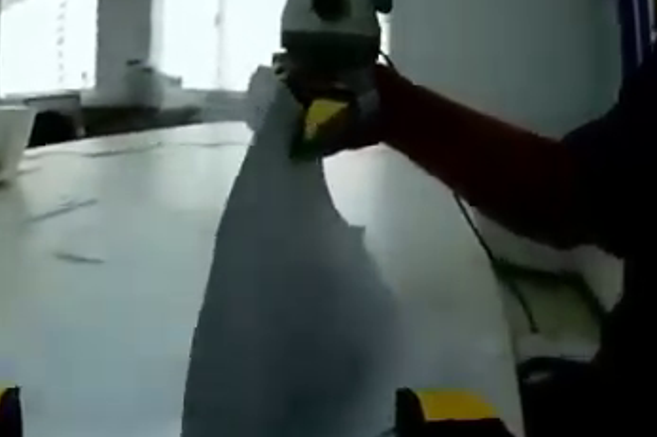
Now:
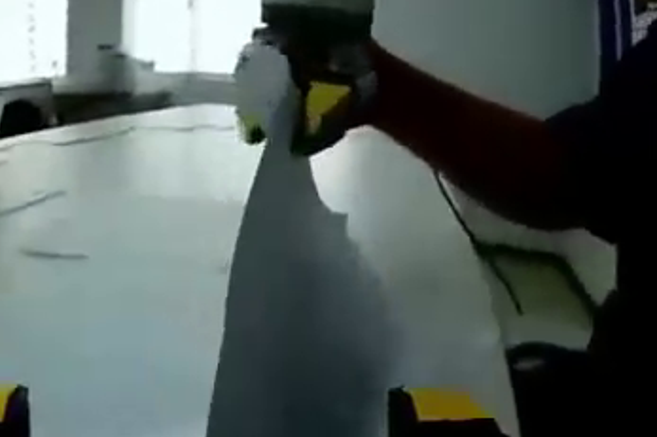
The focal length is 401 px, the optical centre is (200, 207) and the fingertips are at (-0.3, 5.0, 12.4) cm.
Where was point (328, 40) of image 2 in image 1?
[337, 63]
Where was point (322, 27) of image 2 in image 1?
[332, 51]
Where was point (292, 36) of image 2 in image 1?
[305, 60]
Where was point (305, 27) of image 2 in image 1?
[317, 51]
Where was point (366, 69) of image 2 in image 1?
[368, 87]
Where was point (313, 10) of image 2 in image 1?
[324, 35]
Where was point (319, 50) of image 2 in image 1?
[327, 71]
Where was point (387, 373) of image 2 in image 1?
[395, 373]
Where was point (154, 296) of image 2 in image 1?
[177, 299]
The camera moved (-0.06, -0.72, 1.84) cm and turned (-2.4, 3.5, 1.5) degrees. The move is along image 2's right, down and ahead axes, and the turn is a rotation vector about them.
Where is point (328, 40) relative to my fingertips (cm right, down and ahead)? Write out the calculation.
Match in image 1: (337, 63)
Lens distortion: too large to triangulate
Estimated depth ≈ 24.5 cm
Right of the camera ≈ 8.7 cm
Down from the camera ≈ -11.3 cm
From the fingertips = (right, down, depth) - fingertips = (8.7, -11.3, 24.5) - (-0.3, 5.0, 12.4) = (9.0, -16.3, 12.1) cm
Would the fingertips close on that exact spot? no
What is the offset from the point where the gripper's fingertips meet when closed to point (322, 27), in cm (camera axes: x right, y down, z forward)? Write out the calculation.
Match in image 1: (332, 51)
Lens distortion: too large to triangulate
Estimated depth ≈ 24.0 cm
Right of the camera ≈ 8.2 cm
Down from the camera ≈ -12.1 cm
From the fingertips = (right, down, depth) - fingertips = (8.2, -12.1, 24.0) - (-0.3, 5.0, 12.4) = (8.5, -17.1, 11.6) cm
Would the fingertips close on that exact spot? no
